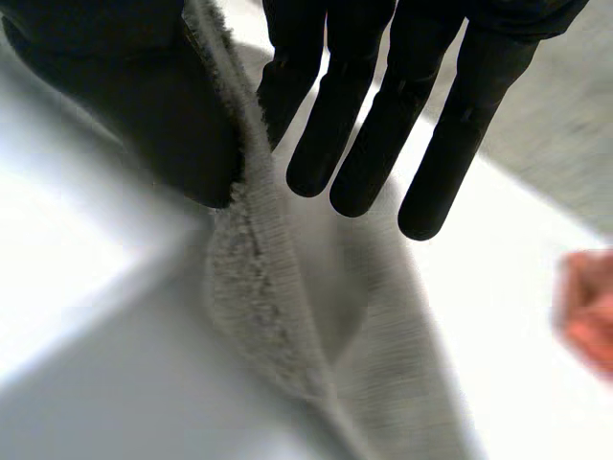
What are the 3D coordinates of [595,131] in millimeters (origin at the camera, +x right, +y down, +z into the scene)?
(418, -136, 534)

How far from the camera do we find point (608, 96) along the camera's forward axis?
0.513m

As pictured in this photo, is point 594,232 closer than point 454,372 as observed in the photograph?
No

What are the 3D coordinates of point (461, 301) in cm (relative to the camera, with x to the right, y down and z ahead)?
(10.5, 4.9, 24.9)

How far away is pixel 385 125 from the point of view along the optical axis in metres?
0.126

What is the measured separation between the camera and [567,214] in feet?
1.930

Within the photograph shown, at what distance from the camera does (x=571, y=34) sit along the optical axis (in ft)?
1.649

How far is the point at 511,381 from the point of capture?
0.215m

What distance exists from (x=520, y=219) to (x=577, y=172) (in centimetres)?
20.8

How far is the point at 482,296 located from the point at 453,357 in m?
0.079

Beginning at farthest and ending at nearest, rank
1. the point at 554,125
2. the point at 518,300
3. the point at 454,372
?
the point at 554,125
the point at 518,300
the point at 454,372

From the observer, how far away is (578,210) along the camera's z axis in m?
0.583

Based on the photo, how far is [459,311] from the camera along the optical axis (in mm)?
240

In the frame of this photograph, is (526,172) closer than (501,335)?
No

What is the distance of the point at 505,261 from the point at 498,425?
181mm

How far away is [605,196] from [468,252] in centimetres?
41.4

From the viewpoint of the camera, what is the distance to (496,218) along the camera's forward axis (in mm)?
405

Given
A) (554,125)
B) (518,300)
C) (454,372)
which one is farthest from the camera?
(554,125)

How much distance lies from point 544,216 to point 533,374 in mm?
358

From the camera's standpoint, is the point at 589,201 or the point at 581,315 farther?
the point at 589,201

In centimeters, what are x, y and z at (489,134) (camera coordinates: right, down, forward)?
(29.7, -14.6, 59.6)

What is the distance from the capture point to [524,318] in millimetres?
272
